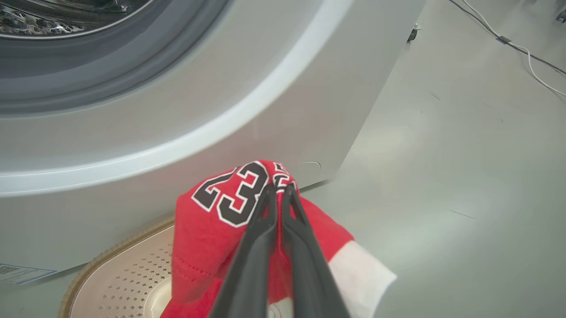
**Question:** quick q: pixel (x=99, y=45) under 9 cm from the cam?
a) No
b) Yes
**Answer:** a

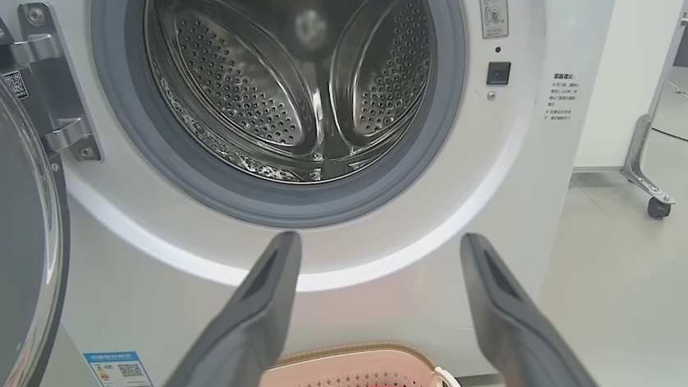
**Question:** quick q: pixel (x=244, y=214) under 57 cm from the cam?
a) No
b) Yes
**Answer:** b

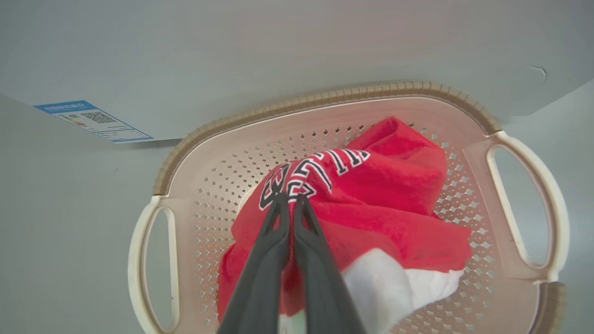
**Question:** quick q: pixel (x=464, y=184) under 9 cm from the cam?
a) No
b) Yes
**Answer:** a

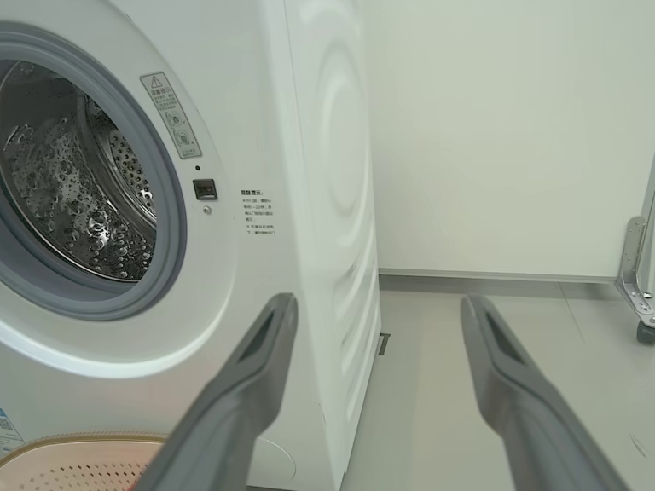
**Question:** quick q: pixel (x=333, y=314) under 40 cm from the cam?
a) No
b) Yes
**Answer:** a

